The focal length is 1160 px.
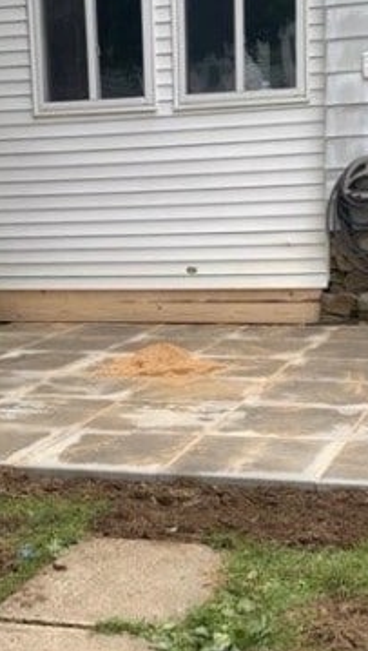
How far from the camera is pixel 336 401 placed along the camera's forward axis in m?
5.15

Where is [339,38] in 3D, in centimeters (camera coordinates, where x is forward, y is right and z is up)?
(734, 96, 177)

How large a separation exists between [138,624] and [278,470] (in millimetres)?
1276

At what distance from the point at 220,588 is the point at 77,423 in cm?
191

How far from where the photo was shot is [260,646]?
269cm

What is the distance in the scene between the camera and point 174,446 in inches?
174

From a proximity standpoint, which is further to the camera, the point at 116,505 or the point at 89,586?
the point at 116,505

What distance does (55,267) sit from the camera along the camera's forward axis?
27.0ft

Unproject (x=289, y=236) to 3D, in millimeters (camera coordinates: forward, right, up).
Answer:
(7638, 686, 576)

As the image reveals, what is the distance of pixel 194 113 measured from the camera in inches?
305

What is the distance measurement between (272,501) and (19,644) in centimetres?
123

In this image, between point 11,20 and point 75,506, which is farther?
point 11,20

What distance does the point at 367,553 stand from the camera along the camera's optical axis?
3.27m

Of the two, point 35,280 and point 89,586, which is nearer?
point 89,586

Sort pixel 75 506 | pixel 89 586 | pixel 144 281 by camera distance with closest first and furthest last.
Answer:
pixel 89 586
pixel 75 506
pixel 144 281

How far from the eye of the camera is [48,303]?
8.30 m

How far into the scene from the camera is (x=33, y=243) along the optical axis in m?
8.28

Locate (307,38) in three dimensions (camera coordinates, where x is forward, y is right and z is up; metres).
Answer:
(7.46, 0.77, 1.80)

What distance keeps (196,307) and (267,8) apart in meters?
1.98

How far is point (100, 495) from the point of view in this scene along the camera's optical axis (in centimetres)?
388

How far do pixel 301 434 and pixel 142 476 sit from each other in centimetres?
80

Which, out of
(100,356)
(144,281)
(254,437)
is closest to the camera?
(254,437)

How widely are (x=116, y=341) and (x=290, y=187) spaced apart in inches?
60.5
